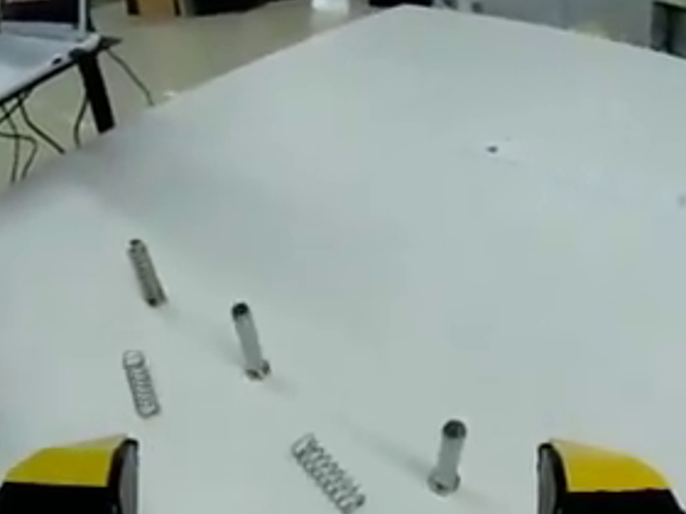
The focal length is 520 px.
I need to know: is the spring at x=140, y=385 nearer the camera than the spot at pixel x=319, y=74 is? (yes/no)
Yes

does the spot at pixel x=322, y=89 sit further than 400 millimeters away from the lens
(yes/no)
Yes

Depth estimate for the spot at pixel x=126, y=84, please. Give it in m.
3.138 meters

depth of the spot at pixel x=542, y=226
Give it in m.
0.440 meters

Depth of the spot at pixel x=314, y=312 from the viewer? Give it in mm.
378 millimeters

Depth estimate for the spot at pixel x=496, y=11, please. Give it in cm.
115.6 centimeters

